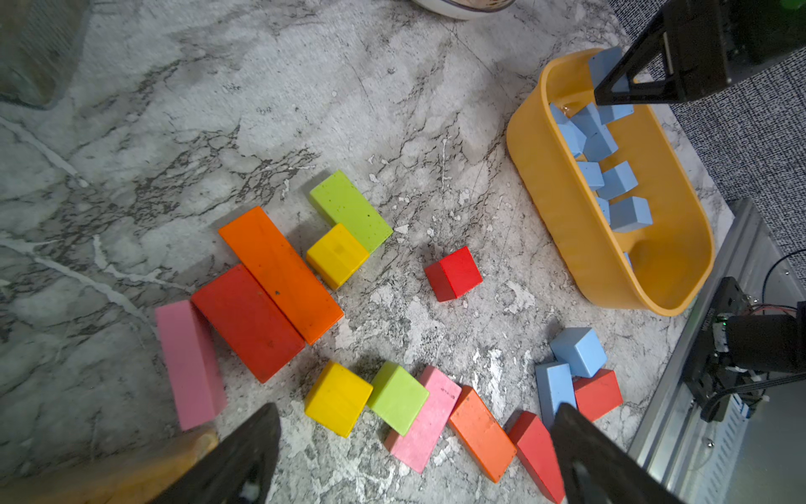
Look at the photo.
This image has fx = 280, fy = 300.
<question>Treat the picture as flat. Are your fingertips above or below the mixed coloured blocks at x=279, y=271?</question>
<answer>below</answer>
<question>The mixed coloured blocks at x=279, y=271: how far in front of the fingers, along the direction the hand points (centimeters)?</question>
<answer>~9.2 centimetres</answer>
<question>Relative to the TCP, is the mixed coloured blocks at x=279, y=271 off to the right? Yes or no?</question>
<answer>no</answer>
